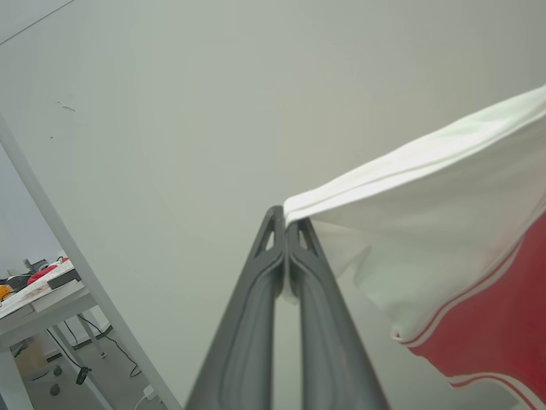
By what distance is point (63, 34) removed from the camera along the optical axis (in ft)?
1.09

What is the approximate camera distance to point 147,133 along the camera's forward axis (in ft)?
1.19

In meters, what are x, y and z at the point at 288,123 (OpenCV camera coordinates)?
(0.022, -0.113, 0.380)

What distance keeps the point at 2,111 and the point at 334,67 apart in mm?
453

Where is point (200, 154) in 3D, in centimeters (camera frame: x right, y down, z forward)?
(-9.8, -6.9, 37.4)

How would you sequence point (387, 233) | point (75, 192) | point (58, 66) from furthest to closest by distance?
point (75, 192), point (58, 66), point (387, 233)

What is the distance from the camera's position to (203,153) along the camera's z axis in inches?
14.72

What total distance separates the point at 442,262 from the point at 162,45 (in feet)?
1.26

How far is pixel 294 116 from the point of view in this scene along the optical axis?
0.38 metres

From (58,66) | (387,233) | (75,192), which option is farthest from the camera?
(75,192)

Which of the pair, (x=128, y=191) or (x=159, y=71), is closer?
(x=159, y=71)

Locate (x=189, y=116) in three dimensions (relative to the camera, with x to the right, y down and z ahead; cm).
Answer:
(-10.8, -11.6, 35.9)

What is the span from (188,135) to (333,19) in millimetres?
251

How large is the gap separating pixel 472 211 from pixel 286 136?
0.928 feet

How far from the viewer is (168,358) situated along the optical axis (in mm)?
505

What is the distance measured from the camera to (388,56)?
39.2 centimetres

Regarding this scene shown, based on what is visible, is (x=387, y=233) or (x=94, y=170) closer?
(x=387, y=233)

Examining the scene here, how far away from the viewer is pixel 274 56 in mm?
358

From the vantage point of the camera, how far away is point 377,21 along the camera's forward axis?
37.2 cm

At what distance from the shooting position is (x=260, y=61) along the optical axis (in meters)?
0.36

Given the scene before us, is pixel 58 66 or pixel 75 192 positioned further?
pixel 75 192

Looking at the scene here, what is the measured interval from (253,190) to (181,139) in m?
0.12

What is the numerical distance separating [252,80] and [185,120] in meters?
0.10
